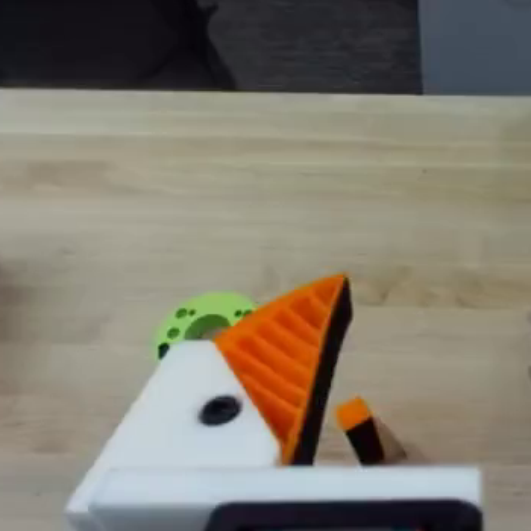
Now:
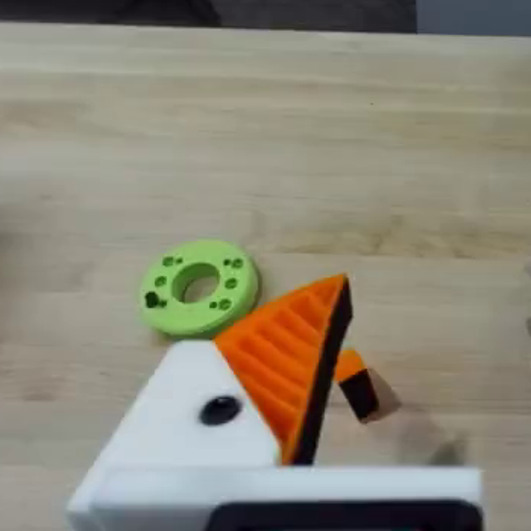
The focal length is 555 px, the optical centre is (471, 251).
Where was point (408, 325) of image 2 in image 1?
[413, 374]
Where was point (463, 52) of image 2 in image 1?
[466, 111]
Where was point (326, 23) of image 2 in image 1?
[336, 83]
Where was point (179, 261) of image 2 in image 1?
[192, 313]
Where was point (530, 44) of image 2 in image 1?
[529, 103]
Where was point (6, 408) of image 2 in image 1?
[17, 460]
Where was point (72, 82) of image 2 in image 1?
[95, 144]
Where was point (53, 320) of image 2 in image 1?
[67, 372]
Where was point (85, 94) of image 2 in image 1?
[107, 155]
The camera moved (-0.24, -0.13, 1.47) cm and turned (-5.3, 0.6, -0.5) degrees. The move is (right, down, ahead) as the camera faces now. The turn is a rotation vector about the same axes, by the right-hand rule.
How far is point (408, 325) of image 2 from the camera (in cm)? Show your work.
Match in image 1: (413, 374)
Lens distortion: small
Without the rotation = (413, 374) rotated by (5.3, -0.6, 0.5) degrees = (407, 321)
Disparity in y = 321 − 325 = -4 px, too small to triangulate
Depth ≈ 45.4 cm
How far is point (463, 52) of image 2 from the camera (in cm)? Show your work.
Match in image 1: (466, 111)
Lens distortion: small
Without the rotation = (466, 111) rotated by (5.3, -0.6, 0.5) degrees = (461, 55)
Disparity in y = 55 − 52 = 3 px, too small to triangulate
Depth ≈ 64.4 cm
